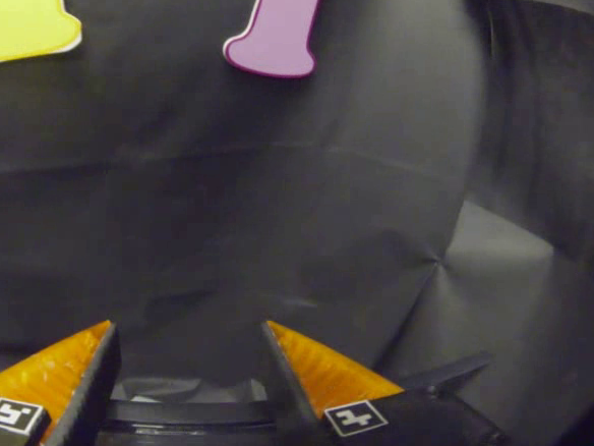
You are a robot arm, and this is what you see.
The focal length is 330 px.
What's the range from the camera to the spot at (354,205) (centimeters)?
Approximately 54.8cm.

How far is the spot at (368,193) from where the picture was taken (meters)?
Approximately 0.538m.

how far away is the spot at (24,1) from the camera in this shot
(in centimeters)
Approximately 20.1cm.

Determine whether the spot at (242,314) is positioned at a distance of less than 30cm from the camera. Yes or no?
No.

